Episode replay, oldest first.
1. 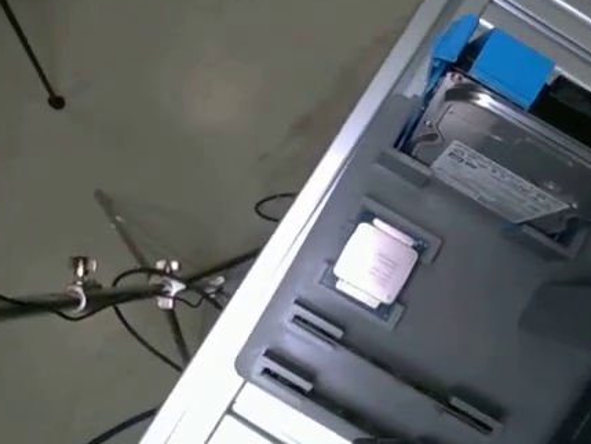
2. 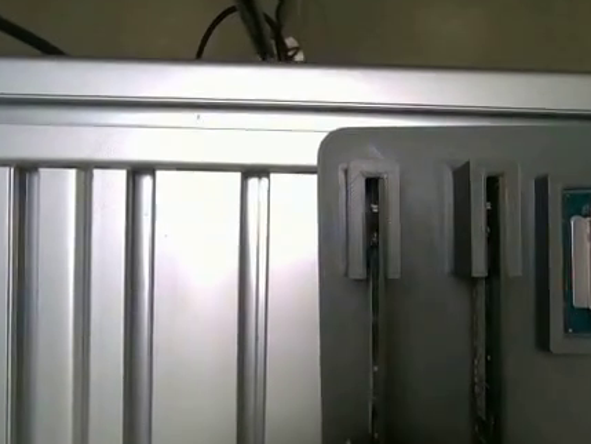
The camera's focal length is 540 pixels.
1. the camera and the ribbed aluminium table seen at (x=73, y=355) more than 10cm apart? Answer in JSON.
{"answer": true}
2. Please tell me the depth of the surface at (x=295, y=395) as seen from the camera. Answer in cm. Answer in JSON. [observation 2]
{"answer_cm": 18.6}
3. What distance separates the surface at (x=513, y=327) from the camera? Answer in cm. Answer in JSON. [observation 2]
{"answer_cm": 17.5}
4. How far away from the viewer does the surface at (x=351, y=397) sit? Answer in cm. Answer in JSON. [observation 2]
{"answer_cm": 17.6}
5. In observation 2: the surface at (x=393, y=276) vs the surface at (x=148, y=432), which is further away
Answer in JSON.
{"answer": "surface at (x=148, y=432)"}
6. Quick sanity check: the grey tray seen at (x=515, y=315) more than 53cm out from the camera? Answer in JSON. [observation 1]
{"answer": false}
